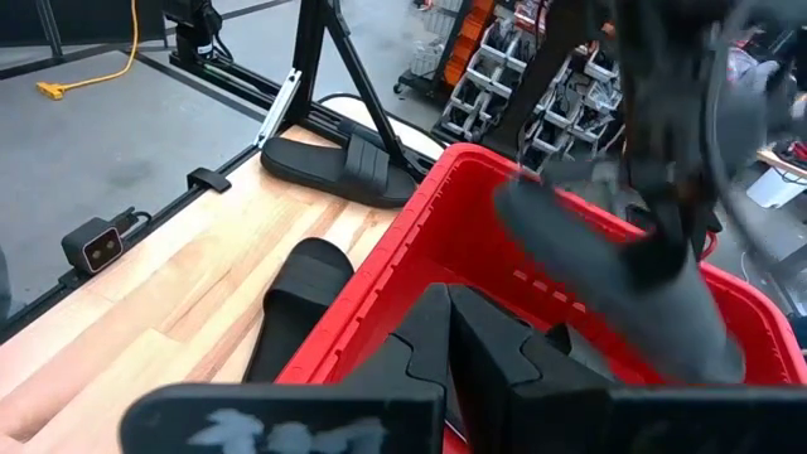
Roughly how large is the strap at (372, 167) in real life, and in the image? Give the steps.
Real size ≈ 7.2 cm
Opposite edges: (347, 157), (387, 174)
Size in pixels = sqrt((387 - 347)^2 + (174 - 157)^2) = 43 px
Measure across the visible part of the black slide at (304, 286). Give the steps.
Real size ≈ 17.9 cm
Opposite edges: (250, 361), (334, 246)
Size in pixels = sqrt((334 - 250)^2 + (361 - 246)^2) = 142 px
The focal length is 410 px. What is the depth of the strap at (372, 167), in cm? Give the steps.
Distance = focal length * real size / size in pixels = 410 * 7.2 / 43 = 68.7 cm
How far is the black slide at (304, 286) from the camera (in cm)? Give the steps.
Distance = focal length * real size / size in pixels = 410 * 17.9 / 142 = 51.7 cm
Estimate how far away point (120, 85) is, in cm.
203.6
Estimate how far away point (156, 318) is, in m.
0.46
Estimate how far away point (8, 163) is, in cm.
151.9
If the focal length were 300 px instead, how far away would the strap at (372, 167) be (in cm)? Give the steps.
Distance = focal length * real size / size in pixels = 300 * 7.2 / 43 = 50.2 cm
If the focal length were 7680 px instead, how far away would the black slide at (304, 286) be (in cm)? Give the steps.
Distance = focal length * real size / size in pixels = 7680 * 17.9 / 142 = 968.1 cm
